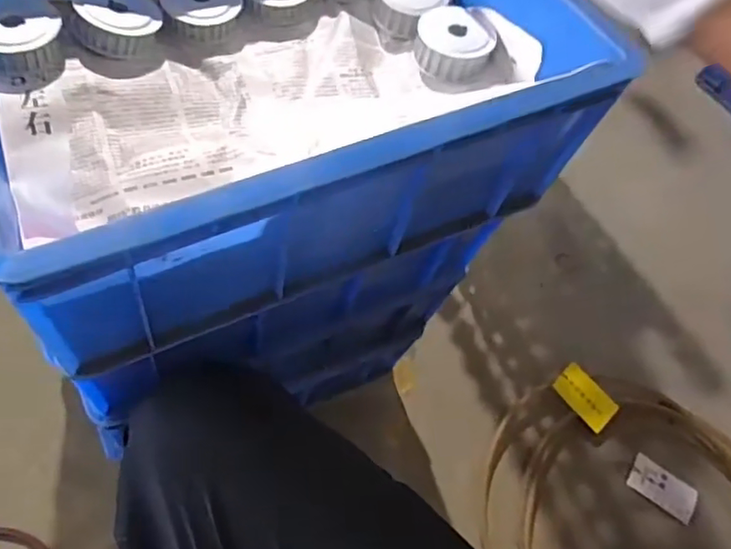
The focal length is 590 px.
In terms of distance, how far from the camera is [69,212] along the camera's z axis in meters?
0.344

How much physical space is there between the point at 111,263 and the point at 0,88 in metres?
0.199

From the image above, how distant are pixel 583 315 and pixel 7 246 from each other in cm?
96.1

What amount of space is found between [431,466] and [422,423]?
0.058m

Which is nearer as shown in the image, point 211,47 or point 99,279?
point 99,279

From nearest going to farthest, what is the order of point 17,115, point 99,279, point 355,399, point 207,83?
point 99,279, point 17,115, point 207,83, point 355,399

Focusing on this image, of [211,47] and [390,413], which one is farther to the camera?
[390,413]

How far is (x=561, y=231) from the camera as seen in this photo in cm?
111.5

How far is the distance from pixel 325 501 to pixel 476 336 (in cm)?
56.9

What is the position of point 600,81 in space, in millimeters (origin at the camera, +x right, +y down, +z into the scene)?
(140, -118, 380)

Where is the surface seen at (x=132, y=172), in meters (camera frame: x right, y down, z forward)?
(-0.153, -0.067, 0.368)

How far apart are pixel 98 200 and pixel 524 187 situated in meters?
0.317

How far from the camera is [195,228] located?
28.7cm

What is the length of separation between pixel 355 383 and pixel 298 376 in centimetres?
17.7

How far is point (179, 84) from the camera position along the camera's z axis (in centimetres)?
42.5

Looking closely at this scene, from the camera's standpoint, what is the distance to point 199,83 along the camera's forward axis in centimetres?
43.1

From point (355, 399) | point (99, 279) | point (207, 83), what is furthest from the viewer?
point (355, 399)

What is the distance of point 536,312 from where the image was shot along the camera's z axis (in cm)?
103.2

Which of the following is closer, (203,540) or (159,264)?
(159,264)

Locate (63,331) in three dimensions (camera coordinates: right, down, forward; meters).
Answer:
(-0.174, 0.033, 0.321)

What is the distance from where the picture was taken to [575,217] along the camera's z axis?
1.096 metres

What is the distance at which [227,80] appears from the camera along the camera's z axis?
0.437m

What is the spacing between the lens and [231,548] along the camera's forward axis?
1.239 ft
